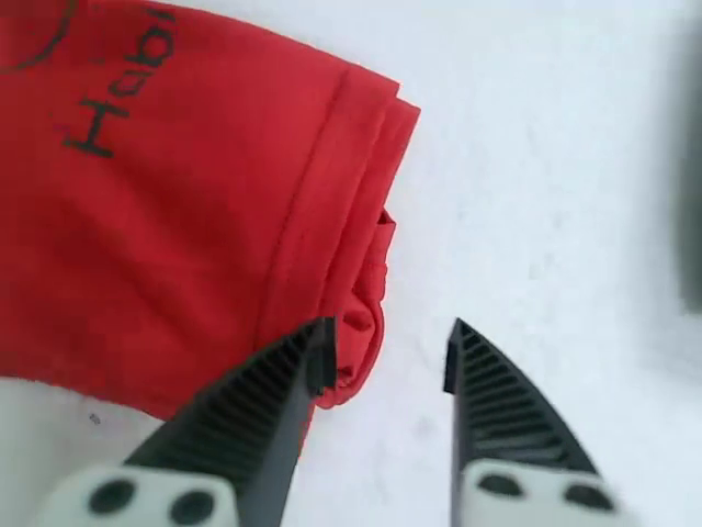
Query: Tell me how far into the scene the bare table at (548, 165) sits, measured from the camera.
Result: About 18 cm from the camera.
Query: What distance is the spot at (431, 362) from the camera at?
Result: It's 18 cm away.
Query: I'd like to know the distance between the bare table at (548, 165) and the spot at (431, 362).
Result: It comes to 8 cm.
Query: Checking: how far is the red shirt at (199, 187) from the spot at (171, 343)?
Result: Close to 5 cm.
Query: is the red shirt at (199, 187) further away than 8 cm from cam
Result: Yes.
